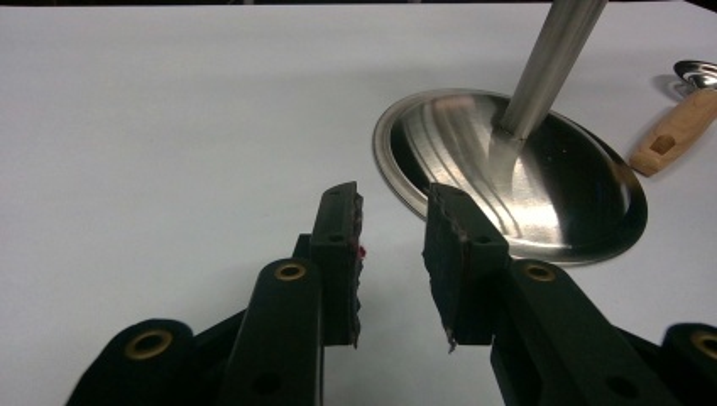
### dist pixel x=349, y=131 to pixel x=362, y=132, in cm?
Best guess: 0.8 centimetres.

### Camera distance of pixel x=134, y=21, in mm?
I'd say 284 millimetres.

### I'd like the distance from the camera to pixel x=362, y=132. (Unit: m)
0.210 metres or so.

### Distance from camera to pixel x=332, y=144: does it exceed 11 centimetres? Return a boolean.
true

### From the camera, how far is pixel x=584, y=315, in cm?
It's roughly 5.9 centimetres from the lens.

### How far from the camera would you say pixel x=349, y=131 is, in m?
Around 0.210 metres.

